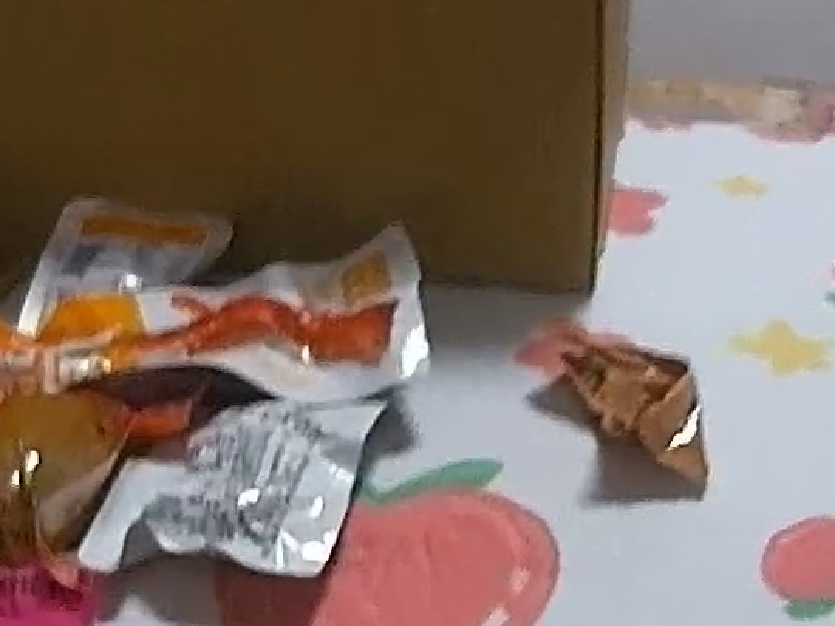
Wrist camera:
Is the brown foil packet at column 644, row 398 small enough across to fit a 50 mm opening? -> yes
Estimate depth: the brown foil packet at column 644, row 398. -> 234 mm
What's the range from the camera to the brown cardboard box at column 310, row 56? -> 268 mm
